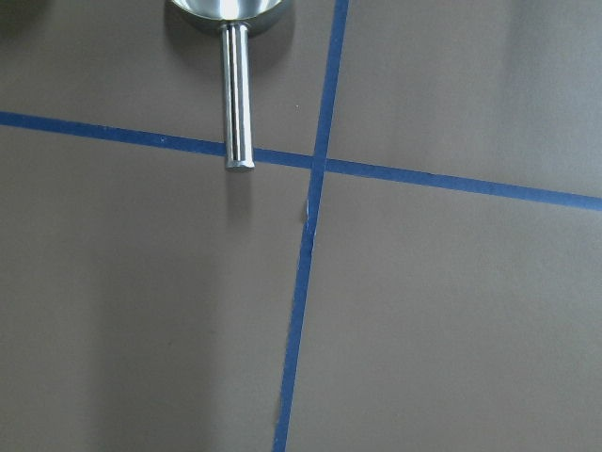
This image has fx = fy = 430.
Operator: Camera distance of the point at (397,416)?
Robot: It's roughly 340 millimetres from the lens.
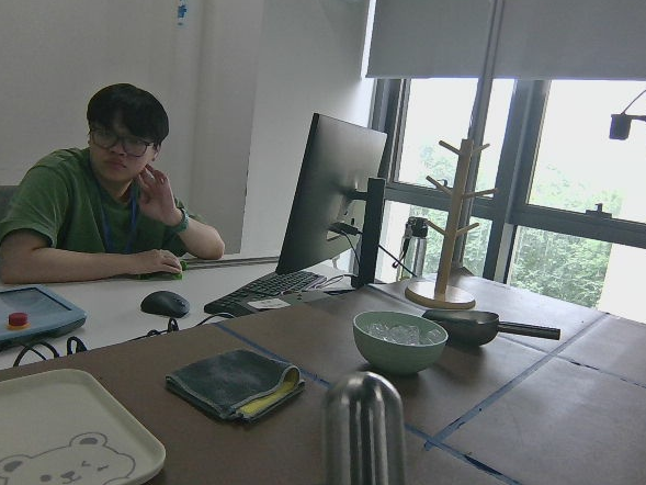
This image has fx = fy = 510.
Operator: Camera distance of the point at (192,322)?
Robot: It's roughly 1072 millimetres from the lens.
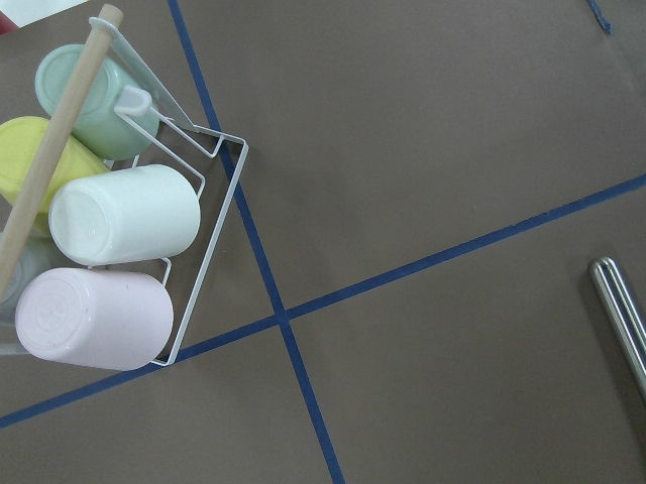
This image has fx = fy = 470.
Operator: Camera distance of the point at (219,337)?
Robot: It's roughly 442 millimetres from the lens.
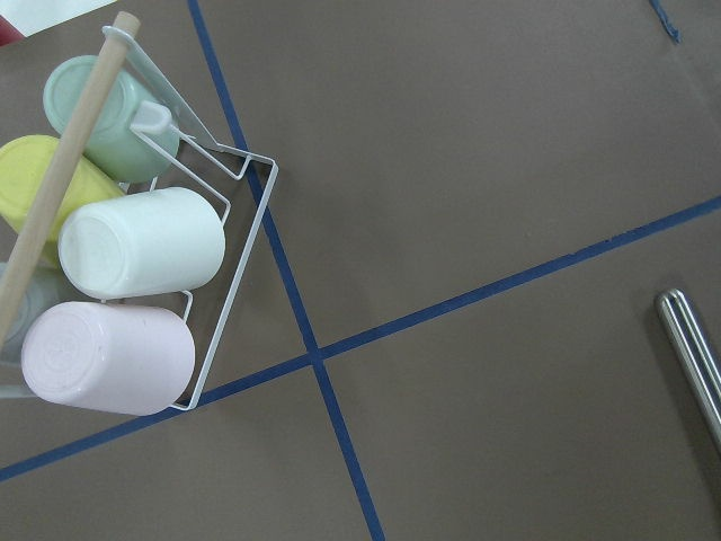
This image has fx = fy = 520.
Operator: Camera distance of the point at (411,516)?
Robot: It's roughly 416 millimetres from the lens.
